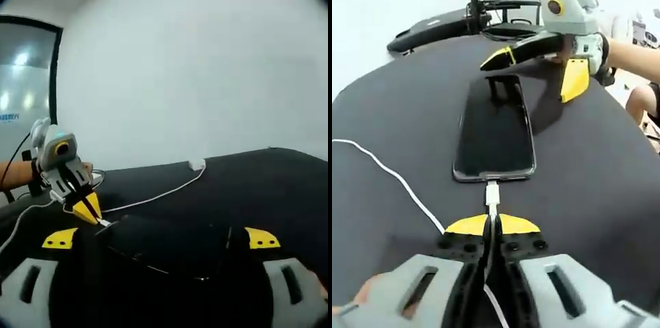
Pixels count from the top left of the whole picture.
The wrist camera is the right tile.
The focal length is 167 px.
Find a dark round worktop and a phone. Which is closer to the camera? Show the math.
Dark round worktop: pixel (375, 101), depth ~ 28.1 cm
Phone: pixel (494, 131), depth ~ 17.6 cm
Depths: 17.6 < 28.1
Closer to the camera: phone
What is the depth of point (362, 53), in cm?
54.2
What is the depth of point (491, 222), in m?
0.111
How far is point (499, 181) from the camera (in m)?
0.142
